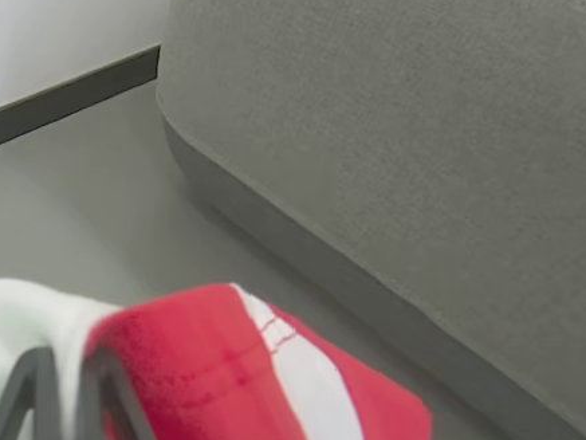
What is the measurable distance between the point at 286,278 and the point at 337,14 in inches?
10.35

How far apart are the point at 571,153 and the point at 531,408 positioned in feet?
0.623

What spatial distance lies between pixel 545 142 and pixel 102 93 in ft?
1.792

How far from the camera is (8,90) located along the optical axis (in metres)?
0.698

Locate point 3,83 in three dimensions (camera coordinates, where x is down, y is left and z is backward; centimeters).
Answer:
(-15.5, 31.0, -68.6)

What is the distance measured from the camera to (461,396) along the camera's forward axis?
58.6cm

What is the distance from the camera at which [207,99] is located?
0.583 metres

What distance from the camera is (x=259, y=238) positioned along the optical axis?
2.116 ft

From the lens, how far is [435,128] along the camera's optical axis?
1.520ft

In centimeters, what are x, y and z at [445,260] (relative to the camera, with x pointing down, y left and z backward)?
(2.9, -9.8, -49.3)

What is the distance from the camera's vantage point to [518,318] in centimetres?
47.7

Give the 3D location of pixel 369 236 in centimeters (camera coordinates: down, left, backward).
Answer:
(1.3, -5.4, -52.9)

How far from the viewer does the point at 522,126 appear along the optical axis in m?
0.434

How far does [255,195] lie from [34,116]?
1.046 ft

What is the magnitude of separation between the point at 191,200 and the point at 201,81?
0.543 feet

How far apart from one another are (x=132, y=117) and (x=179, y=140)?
0.190 metres

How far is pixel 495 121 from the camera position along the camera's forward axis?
1.448ft

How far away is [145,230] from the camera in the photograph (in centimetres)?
66.7
